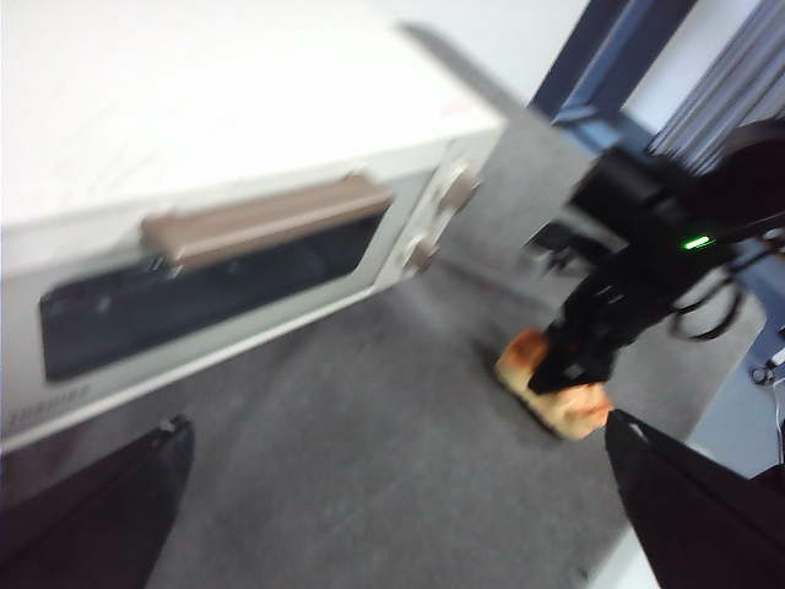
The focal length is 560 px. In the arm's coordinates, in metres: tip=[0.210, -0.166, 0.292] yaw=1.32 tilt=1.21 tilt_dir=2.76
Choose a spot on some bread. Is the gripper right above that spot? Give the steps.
Bread: at (568, 412)
Going straight down, the gripper lands: below the image
Offset right in the image ≈ 0.234 m
Offset up in the image ≈ 0.216 m
Image right, in the arm's axes = (cos(yaw), sin(yaw)) = (cos(1.32), sin(1.32)) = (0.248, 0.969)
Image up, in the arm's axes = (-sin(yaw), cos(yaw)) = (-0.969, 0.248)
Move = offset right × image right + offset up × image up = 0.234 × (0.248, 0.969) + 0.216 × (-0.969, 0.248) = (-0.151, 0.280) m
New position = tip + move = (0.210, -0.166) + (-0.151, 0.280) = (0.059, 0.114) m
Length of the move = √((-0.151)² + 0.280²) = 0.318 m
Lined up (within 0.02 m)? 0.318 ≥ 0.02, so no
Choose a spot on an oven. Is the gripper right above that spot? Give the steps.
Oven: at (234, 184)
Going straight down, the gripper lands: below the image
Offset right in the image ≈ -0.063 m
Offset up in the image ≈ 0.154 m
Image right, in the arm's axes = (cos(yaw), sin(yaw)) = (cos(1.32), sin(1.32)) = (0.248, 0.969)
Image up, in the arm's axes = (-sin(yaw), cos(yaw)) = (-0.969, 0.248)
Move = offset right × image right + offset up × image up = -0.063 × (0.248, 0.969) + 0.154 × (-0.969, 0.248) = (-0.165, -0.023) m
New position = tip + move = (0.210, -0.166) + (-0.165, -0.023) = (0.045, -0.189) m
Length of the move = √((-0.165)² + (-0.023)²) = 0.167 m
Lined up (within 0.02 m)? 0.167 ≥ 0.02, so no
